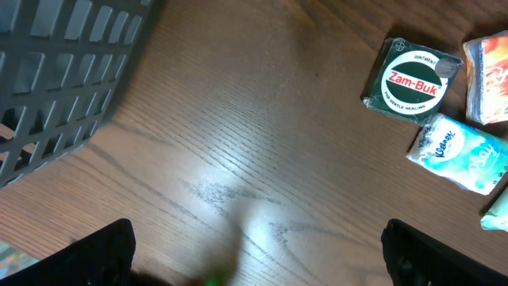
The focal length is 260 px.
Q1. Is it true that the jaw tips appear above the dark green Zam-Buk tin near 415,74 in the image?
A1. No.

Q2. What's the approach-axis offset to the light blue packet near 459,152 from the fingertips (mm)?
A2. 135 millimeters.

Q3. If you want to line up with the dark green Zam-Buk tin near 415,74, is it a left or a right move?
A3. Right.

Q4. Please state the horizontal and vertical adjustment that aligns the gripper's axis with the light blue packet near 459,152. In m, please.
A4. Right by 0.186 meters / down by 0.037 meters.

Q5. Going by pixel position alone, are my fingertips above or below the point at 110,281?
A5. Above.

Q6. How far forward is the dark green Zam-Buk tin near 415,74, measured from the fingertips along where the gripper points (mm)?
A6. 160 millimeters.

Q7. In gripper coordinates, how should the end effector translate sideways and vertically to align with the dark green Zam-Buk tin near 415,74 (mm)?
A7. Right by 142 millimeters / up by 28 millimeters.

